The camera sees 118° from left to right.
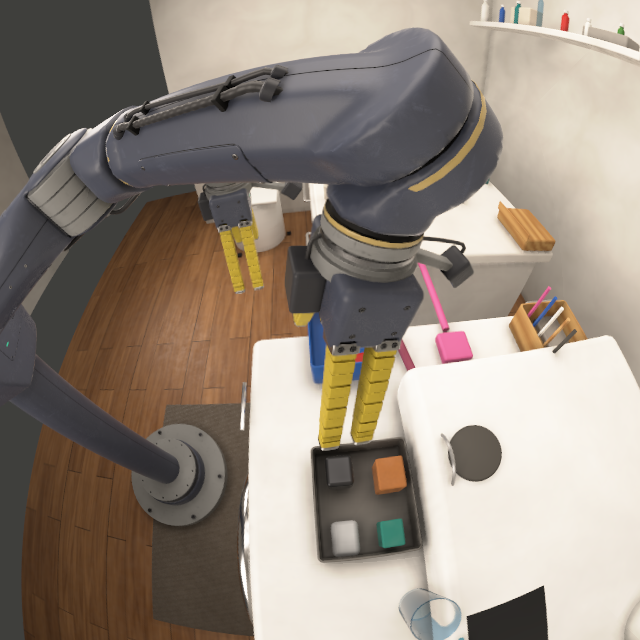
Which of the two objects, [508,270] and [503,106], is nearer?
[508,270]

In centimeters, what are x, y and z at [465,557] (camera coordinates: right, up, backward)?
(23.0, -37.5, -35.2)

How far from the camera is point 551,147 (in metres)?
1.31

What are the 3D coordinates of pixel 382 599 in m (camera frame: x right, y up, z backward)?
(0.114, -0.508, -0.395)

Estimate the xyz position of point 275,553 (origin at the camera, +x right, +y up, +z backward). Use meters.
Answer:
(-0.084, -0.438, -0.464)

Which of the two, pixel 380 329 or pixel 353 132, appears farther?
pixel 380 329

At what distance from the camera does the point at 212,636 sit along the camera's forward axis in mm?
804

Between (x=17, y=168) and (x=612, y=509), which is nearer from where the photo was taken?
(x=612, y=509)

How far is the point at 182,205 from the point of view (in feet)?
9.86

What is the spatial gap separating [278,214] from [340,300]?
2227 mm

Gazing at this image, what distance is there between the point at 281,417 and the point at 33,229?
57.0cm

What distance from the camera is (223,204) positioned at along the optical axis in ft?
1.26

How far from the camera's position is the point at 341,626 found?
36.4 centimetres

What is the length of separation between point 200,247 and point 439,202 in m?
2.63

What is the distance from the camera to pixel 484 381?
1.797 feet

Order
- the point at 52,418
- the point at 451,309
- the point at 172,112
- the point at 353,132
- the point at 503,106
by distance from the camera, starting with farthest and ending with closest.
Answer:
1. the point at 503,106
2. the point at 451,309
3. the point at 52,418
4. the point at 172,112
5. the point at 353,132

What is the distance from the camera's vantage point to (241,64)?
163.2 cm

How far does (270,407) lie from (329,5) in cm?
241.2

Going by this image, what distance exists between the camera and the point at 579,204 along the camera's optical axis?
3.979ft

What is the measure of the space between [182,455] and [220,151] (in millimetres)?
1450

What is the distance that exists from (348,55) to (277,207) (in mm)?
2214

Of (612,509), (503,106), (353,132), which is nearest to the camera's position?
(353,132)

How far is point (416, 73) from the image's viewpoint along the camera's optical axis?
86 millimetres
